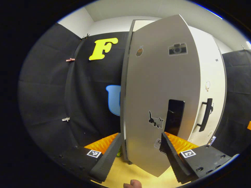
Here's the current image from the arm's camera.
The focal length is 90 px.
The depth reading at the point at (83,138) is 81.0 cm.
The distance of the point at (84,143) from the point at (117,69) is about 108.2 cm.
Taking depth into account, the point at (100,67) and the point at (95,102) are 40.2 cm apart.
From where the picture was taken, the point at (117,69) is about 76.9 cm away.
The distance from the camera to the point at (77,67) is 79.9 cm.
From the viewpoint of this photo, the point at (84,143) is 81.1 cm away.
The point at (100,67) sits 78.9 cm from the camera.
